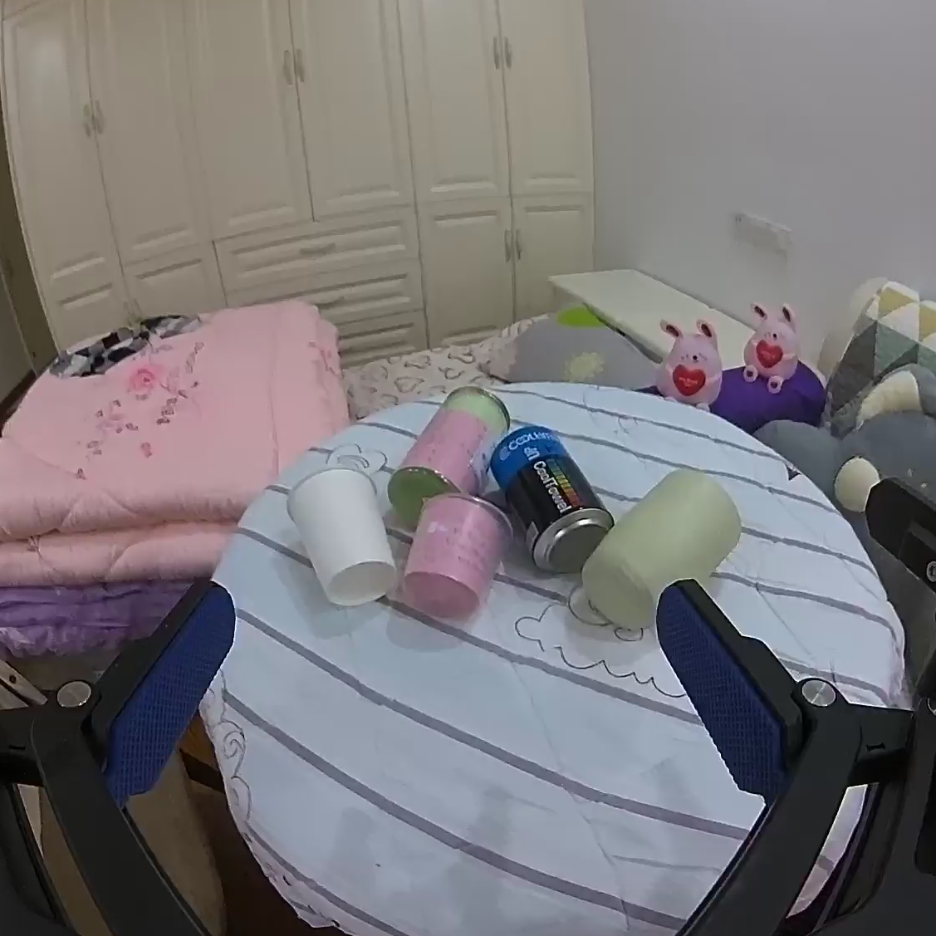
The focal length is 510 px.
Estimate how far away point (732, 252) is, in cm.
132.0
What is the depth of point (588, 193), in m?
1.977
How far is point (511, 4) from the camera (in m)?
1.464
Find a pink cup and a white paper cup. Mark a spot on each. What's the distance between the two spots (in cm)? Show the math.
Pink cup: pixel (460, 541), depth ≈ 33.2 cm
White paper cup: pixel (330, 507), depth ≈ 35.6 cm
Offset across the image ≈ 9.2 cm
Depth offset = 35.6 − 33.2 = 2.4 cm
Straight-line distance = √(offset across the image² + depth offset²) = √(9.2² + 2.4²) = 9.5 cm
